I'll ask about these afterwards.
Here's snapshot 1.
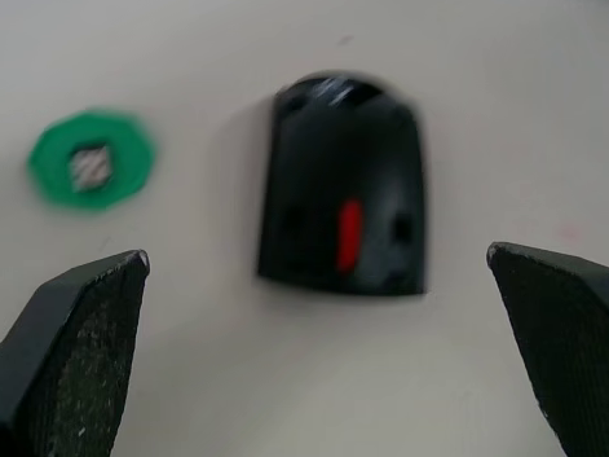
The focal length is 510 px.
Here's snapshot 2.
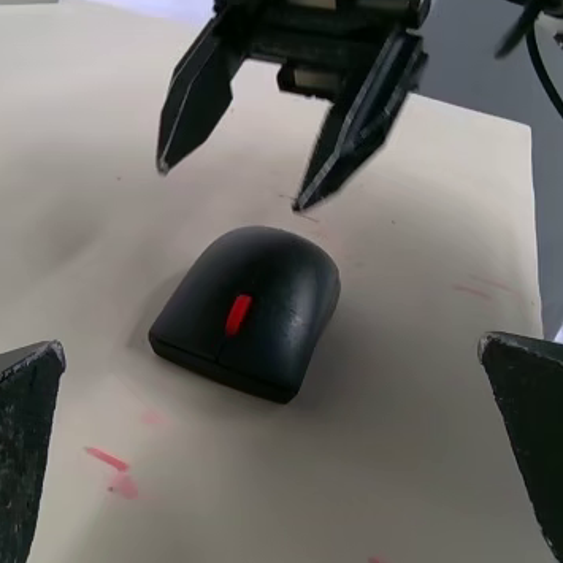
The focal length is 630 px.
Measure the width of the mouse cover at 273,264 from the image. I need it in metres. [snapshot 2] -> Roughly 0.059m
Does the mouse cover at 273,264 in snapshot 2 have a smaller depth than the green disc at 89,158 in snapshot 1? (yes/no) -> No
